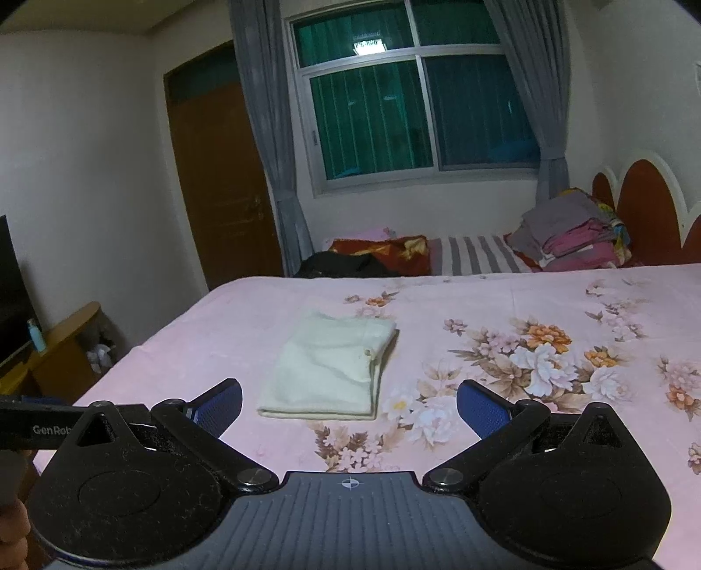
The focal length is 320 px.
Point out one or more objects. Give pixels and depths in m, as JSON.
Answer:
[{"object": "pink floral bedsheet", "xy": [504, 307], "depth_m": 0.657}, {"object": "striped pillow", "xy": [476, 259], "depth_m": 1.709}, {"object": "folded pale cream garment", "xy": [330, 368], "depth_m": 0.516}]

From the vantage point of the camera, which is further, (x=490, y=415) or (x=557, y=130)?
(x=557, y=130)

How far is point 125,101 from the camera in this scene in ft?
5.841

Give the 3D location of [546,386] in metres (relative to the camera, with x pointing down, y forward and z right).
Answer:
(0.128, 0.420, 0.302)

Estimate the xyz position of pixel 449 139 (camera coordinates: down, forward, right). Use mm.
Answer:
(-1115, 1948, 693)

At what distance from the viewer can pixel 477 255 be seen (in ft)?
5.761

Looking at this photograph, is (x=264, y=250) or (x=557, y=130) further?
(x=264, y=250)

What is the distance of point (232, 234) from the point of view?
2487 millimetres

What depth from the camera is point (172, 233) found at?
2.473m

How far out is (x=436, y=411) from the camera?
17.05 inches

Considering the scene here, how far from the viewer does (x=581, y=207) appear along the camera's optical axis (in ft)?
4.656

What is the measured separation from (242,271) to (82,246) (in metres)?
1.340

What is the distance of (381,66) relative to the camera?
181.5 cm

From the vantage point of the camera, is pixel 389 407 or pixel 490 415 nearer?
pixel 490 415

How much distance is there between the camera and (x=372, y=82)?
1.886 metres

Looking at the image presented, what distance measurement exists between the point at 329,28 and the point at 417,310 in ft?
7.480

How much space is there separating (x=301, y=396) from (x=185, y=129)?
2.678 meters

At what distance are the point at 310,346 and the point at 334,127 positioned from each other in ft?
6.596
